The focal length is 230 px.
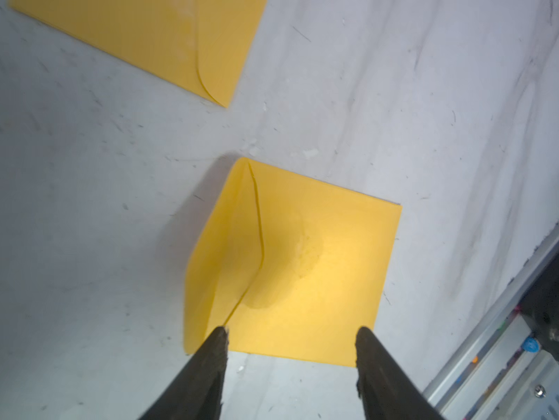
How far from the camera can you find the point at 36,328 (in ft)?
0.437

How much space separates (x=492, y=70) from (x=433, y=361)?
21.2 cm

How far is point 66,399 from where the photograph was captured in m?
0.138

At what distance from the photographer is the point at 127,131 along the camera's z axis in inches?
5.25

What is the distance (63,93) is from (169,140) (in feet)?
0.177

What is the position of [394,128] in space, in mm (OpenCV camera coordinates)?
(80, -53, 157)

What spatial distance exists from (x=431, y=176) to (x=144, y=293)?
0.659ft

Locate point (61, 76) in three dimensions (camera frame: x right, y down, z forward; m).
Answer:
(-0.112, -0.064, 0.127)

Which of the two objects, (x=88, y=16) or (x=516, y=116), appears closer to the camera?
(x=88, y=16)

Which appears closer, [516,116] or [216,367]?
[216,367]

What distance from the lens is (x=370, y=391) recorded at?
8.0 cm

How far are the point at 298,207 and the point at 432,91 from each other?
125mm

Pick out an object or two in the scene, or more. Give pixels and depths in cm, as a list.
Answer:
- yellow envelope (309,272): 15.4 cm

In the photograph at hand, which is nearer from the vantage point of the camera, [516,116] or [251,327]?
[251,327]

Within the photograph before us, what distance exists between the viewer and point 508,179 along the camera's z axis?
0.574ft

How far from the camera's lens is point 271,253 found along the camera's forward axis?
15.0 centimetres

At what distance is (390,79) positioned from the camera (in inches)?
6.09

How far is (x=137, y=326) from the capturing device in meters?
0.141
